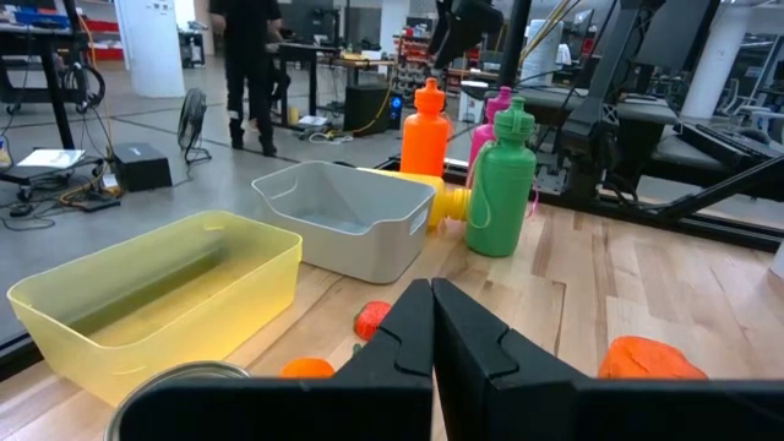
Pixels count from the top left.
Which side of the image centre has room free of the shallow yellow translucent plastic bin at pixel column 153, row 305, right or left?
Right.
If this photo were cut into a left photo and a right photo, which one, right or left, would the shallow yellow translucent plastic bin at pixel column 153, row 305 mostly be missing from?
Right.
